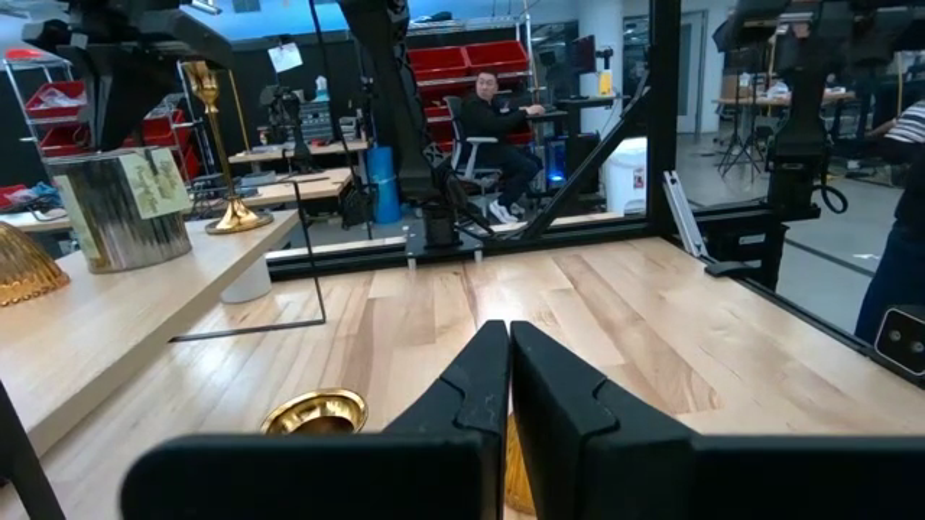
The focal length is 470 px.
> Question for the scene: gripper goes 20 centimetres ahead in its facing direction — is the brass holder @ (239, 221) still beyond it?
yes
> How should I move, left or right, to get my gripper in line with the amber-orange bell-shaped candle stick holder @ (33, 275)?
left
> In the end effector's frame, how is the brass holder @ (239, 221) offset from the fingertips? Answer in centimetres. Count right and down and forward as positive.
-24.2, 6.5, 36.2
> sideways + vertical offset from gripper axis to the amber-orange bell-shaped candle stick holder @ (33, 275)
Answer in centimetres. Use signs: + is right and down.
-32.9, 6.8
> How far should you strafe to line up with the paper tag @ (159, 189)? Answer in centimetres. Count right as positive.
-26.9
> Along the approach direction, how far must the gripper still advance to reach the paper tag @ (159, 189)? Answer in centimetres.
29.0
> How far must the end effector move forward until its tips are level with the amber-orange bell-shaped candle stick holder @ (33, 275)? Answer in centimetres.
22.0
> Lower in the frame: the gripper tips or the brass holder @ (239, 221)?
the gripper tips
